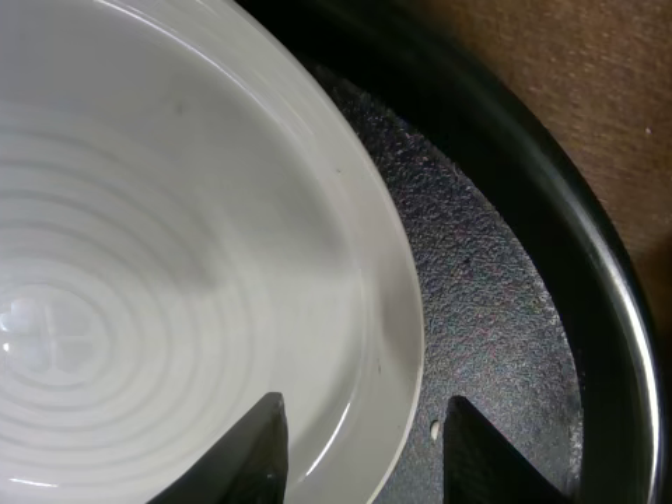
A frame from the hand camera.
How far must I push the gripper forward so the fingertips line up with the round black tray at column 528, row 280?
4.0cm

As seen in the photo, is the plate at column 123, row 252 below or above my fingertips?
above

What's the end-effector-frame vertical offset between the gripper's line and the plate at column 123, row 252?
up by 2.4cm

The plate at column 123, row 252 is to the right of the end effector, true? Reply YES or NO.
NO

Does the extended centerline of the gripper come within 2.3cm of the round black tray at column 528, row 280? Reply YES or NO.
NO

